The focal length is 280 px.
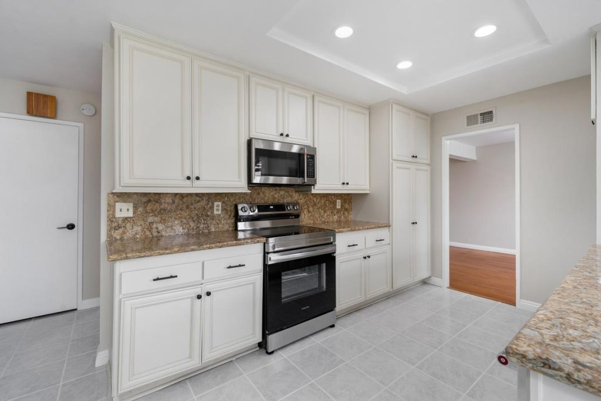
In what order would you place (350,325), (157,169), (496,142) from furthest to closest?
(496,142) → (350,325) → (157,169)

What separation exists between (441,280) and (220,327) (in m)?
3.07

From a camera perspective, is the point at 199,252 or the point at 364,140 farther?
the point at 364,140

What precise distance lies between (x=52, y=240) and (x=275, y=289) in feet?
8.47

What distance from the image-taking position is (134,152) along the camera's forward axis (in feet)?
6.49

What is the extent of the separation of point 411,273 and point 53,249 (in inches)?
163

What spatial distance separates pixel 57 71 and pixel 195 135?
1608mm

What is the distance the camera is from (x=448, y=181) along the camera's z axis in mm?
3781

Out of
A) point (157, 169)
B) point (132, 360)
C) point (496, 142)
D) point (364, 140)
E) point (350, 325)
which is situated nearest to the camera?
point (132, 360)

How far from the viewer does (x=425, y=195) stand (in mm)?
3832

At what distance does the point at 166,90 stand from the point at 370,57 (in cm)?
175

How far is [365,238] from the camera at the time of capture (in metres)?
3.07

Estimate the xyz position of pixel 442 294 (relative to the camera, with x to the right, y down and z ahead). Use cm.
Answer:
(180, 119, 354)

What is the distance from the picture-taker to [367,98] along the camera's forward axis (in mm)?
3338

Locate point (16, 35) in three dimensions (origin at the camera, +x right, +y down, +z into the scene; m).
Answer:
(-2.04, -1.19, 2.01)

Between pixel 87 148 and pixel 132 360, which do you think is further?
pixel 87 148

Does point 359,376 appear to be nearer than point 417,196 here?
Yes

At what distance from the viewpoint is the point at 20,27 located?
192cm

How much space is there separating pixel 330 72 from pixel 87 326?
3.42m

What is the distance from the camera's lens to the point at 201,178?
2.27m

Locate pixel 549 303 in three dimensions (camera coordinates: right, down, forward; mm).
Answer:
(798, 331, 895)

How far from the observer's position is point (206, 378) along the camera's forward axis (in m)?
1.94

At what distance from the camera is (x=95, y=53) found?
2.27 m
